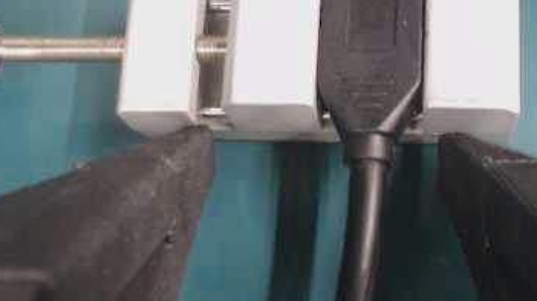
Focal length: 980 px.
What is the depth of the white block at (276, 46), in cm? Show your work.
Physical size ~ 1.4 cm
Endpoints: (229, 46), (317, 47)
Apparent size = sqrt((317 - 229)**2 + (47 - 46)**2) = 88 px
Distance from the camera = focal length * physical size / apparent size = 980 * 1.4 / 88 = 15.6 cm
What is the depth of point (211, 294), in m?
0.11
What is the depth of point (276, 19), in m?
0.15
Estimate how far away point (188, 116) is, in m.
0.16
